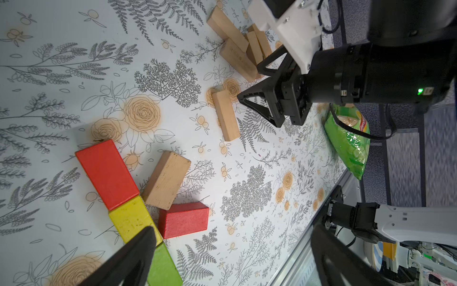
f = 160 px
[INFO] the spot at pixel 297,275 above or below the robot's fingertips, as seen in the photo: below
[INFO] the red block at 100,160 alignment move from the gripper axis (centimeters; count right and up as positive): [-12.1, +0.6]
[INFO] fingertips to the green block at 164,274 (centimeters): 14.7
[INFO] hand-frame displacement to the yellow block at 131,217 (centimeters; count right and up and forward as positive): [-10.2, -5.1, +5.1]
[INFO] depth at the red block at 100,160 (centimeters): 14.9
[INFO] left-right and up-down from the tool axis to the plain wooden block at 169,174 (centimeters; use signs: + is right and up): [-7.2, -2.8]
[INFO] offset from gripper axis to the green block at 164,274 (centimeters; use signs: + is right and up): [-7.6, -12.1]
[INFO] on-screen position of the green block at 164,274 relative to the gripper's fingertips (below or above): below
